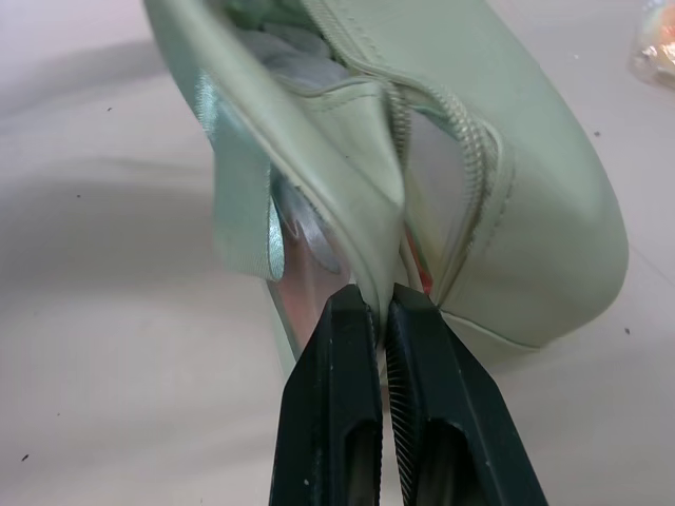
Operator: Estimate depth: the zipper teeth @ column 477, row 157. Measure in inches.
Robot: 3.3 in
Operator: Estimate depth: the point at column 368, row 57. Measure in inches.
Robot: 4.3 in
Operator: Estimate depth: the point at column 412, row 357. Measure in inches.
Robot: 2.7 in
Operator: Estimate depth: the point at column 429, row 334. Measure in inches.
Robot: 2.8 in
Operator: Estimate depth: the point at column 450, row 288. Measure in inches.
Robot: 4.0 in
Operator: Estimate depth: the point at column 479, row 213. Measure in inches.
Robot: 3.4 in
